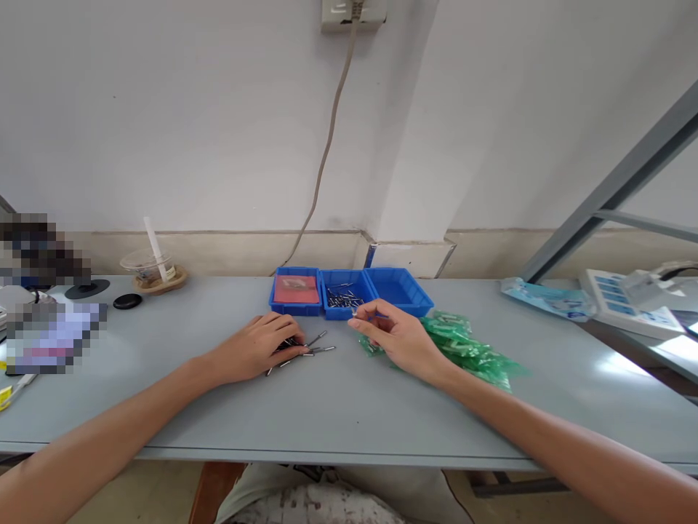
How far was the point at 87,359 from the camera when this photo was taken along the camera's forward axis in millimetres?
339

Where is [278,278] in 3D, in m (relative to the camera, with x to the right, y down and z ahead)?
(-0.150, 0.049, 0.469)

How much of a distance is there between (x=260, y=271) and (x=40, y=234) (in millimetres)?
484

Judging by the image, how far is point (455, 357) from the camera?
0.40m

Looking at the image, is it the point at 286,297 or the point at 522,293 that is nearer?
the point at 286,297

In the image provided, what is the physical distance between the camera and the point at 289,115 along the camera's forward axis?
40.2 cm

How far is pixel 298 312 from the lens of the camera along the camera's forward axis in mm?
431

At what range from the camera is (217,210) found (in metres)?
0.51

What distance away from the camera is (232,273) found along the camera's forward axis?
2.082ft

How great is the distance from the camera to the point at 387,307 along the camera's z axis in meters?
0.35

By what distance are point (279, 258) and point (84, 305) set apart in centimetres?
43.8

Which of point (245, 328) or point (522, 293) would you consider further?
point (522, 293)

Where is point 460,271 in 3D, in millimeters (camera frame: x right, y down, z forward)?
(306, 38, 747)

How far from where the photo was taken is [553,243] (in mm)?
585

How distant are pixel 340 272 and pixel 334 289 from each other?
0.05 meters

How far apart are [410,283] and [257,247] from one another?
38.9 cm

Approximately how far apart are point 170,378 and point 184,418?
0.08 metres

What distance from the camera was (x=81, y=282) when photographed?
40.6cm

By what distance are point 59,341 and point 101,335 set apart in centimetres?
6.4

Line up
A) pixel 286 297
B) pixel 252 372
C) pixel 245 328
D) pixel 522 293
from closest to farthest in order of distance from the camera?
pixel 252 372 < pixel 245 328 < pixel 286 297 < pixel 522 293

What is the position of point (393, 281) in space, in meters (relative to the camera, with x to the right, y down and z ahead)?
(0.098, 0.060, 0.578)

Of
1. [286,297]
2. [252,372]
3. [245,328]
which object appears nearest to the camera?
[252,372]
